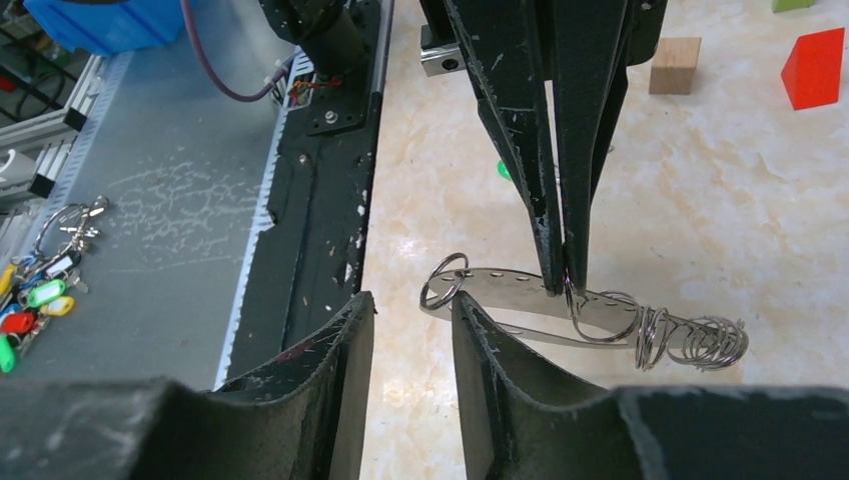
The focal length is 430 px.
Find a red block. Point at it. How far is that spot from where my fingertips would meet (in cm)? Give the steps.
Where the fingertips would meet: at (413, 302), depth ≈ 14.9 cm
Red block: at (815, 62), depth ≈ 29.1 cm
Ahead = object depth - fingertip depth = 29.1 - 14.9 = 14.2 cm
Right of the fingertips ≈ 26.9 cm
Down from the fingertips ≈ -14.3 cm
Straight-line distance = √(ahead² + right² + down²) = √(14.2² + 26.9² + (-14.3)²) = 33.6 cm
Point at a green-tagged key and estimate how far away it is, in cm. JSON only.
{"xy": [45, 292], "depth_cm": 50.1}
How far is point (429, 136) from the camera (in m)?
0.417
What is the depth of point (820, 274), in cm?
26.0
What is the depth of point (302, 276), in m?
0.395
